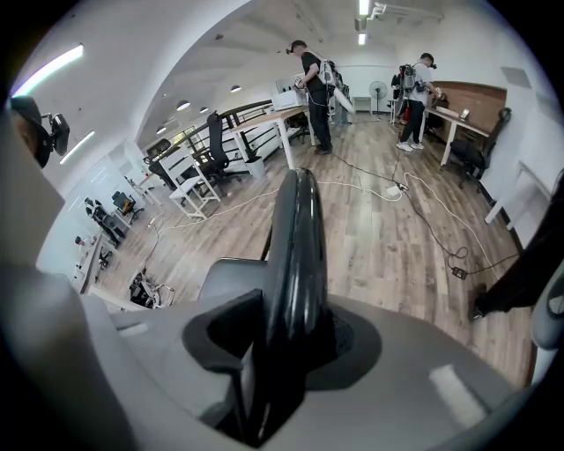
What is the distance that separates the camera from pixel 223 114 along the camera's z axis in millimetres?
1506

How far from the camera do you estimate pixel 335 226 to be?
1.029m

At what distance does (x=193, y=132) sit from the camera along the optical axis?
1945mm

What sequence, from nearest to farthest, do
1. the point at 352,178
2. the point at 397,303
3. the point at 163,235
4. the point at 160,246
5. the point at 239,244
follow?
the point at 397,303
the point at 239,244
the point at 352,178
the point at 160,246
the point at 163,235

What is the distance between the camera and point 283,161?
212.3 cm

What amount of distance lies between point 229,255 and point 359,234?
3.587 feet

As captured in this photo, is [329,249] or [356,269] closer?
[356,269]

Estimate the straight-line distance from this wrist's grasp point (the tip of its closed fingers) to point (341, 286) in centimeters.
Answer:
79.4

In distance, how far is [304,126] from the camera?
2681 millimetres

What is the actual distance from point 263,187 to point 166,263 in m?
1.559

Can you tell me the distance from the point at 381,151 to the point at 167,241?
3.560 metres

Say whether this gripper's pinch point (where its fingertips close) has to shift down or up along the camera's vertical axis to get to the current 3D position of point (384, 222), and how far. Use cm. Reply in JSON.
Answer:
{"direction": "up", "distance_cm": 8.0}

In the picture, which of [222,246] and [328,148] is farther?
[328,148]

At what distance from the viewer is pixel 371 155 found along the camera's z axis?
1664mm

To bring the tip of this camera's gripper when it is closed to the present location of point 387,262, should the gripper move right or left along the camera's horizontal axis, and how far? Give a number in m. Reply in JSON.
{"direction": "right", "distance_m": 0.694}

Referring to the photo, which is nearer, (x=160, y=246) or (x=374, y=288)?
(x=374, y=288)

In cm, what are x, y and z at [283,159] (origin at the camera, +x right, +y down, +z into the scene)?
(-1.3, -115.6, 218.1)

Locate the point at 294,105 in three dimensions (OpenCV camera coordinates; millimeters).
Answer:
(157, -1771, 1546)

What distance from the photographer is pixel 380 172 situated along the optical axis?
135.6cm

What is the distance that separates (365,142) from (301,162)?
4.586 feet

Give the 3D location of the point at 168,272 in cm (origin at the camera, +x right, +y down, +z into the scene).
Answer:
(-129.2, 52.7, 116.2)

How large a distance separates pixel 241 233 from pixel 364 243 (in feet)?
3.501

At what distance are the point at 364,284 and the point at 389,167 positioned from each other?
1573mm

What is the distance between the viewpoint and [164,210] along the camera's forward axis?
7.727 feet

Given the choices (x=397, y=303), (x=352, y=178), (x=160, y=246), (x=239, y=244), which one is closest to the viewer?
(x=397, y=303)

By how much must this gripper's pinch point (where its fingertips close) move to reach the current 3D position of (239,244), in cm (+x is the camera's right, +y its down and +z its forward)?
(-40.2, 11.9, 106.0)

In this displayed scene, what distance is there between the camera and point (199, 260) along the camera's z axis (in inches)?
45.78
